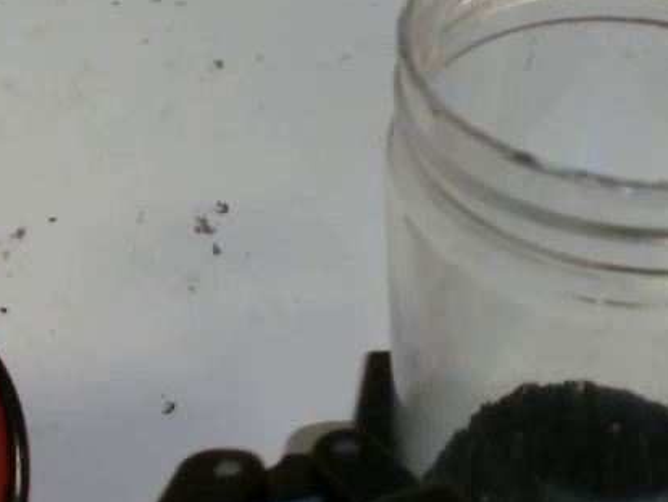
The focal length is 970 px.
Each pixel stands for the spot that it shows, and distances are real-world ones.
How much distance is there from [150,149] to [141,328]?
0.09 meters

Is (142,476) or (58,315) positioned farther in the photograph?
(58,315)

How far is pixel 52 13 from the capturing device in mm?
431

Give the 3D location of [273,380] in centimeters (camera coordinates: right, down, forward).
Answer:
(-1.9, 4.0, 30.2)

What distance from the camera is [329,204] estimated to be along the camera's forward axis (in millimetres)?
353

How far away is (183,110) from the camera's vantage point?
0.39 m

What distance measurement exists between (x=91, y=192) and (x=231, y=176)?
0.05 m

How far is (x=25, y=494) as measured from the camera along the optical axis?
0.21m

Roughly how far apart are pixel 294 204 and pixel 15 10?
17.3 cm

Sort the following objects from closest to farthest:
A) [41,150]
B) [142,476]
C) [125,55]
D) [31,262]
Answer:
1. [142,476]
2. [31,262]
3. [41,150]
4. [125,55]

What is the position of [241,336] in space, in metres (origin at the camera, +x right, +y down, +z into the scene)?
(-0.030, 0.027, 0.313)

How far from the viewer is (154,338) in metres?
0.31

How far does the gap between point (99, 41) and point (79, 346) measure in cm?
16.1

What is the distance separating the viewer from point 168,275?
0.33 metres

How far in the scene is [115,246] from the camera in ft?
1.11

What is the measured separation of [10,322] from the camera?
31.8 cm

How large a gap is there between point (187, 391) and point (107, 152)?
115mm

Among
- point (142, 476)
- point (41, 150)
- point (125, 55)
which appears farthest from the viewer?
point (125, 55)

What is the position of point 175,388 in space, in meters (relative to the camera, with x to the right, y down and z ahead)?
(-0.048, 0.042, 0.300)

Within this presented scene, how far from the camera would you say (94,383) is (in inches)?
11.89

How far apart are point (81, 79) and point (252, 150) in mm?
83

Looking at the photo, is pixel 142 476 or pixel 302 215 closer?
pixel 142 476

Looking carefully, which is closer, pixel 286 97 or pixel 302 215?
pixel 302 215
